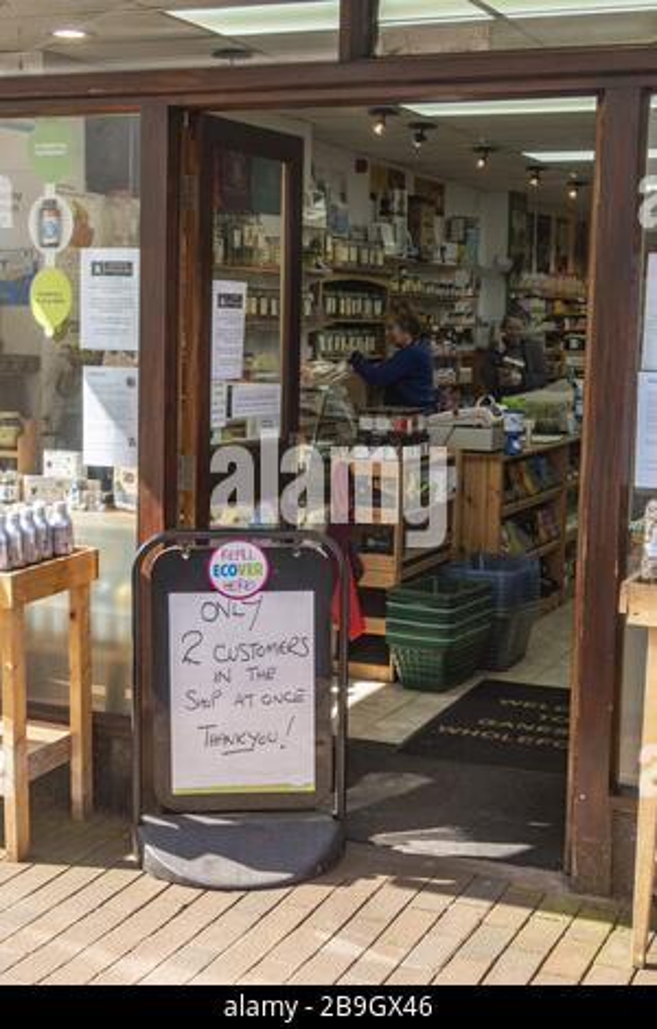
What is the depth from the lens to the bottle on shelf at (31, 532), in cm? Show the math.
Edge pixels: (26, 505), (34, 563)
Physical size across the line of sight ≈ 18.2 cm
Apparent size = √((34 - 26)² + (563 - 505)²) = 59 px
Focal length ≈ 1340 px
Distance from the camera = focal length × physical size / apparent size = 1340 × 18.2 / 59 = 413.4 cm
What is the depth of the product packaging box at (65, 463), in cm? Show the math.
Edge pixels: (42, 466), (83, 466)
Physical size across the line of sight ≈ 14.3 cm
Apparent size = 83 - 42 = 41 px
Distance from the camera = focal length × physical size / apparent size = 1340 × 14.3 / 41 = 467.4 cm
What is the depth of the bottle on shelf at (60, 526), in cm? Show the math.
Edge pixels: (58, 501), (64, 556)
Physical size across the line of sight ≈ 17.9 cm
Apparent size = √((64 - 58)² + (556 - 501)²) = 55 px
Distance from the camera = focal length × physical size / apparent size = 1340 × 17.9 / 55 = 436.1 cm
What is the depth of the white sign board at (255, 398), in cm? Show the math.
Edge pixels: (230, 400), (280, 400)
Physical size across the line of sight ≈ 18.8 cm
Apparent size = 280 - 230 = 50 px
Distance from the camera = focal length × physical size / apparent size = 1340 × 18.8 / 50 = 503.8 cm
